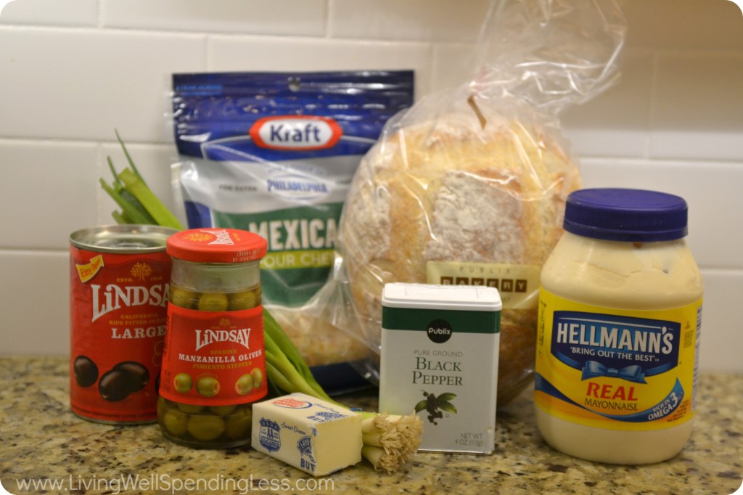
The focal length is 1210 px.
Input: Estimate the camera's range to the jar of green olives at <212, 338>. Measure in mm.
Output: 713 mm
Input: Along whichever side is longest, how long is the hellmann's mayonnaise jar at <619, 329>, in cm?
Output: 16.0 cm
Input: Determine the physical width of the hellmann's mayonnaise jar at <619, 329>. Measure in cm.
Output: 9.4 cm
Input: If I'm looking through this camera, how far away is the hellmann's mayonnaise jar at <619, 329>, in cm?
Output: 70.2 cm
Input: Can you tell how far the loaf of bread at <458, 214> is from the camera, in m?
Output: 0.762 m
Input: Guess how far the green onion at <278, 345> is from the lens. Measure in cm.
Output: 77.8 cm
